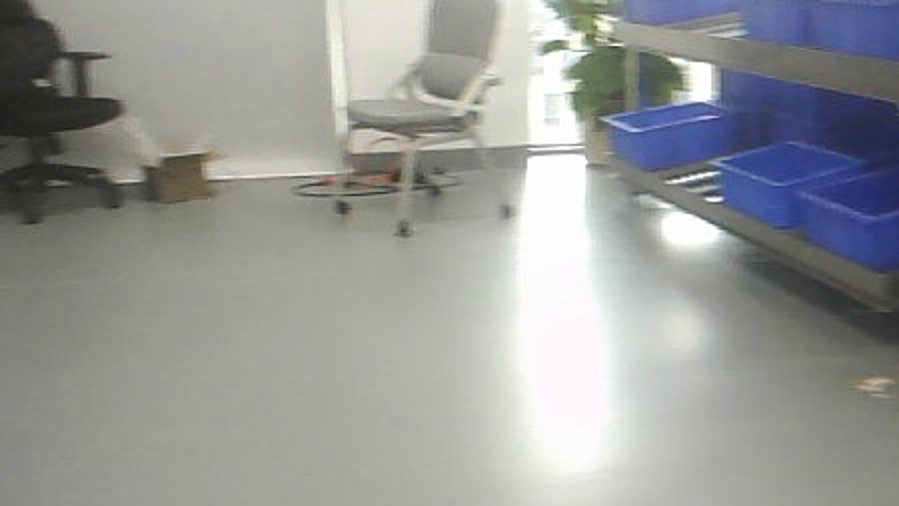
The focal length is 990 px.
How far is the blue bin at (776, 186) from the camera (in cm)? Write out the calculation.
True size ≈ 36.9 cm
Edge pixels: (724, 195), (841, 177)
Size in the image = √((841 - 724)² + (195 - 177)²) = 118 px
Distance from the camera = focal length × true size / size in the image = 990 × 36.9 / 118 = 309.6 cm
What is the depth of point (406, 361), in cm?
250.8
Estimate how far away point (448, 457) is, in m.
2.038
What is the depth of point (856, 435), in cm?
213.4
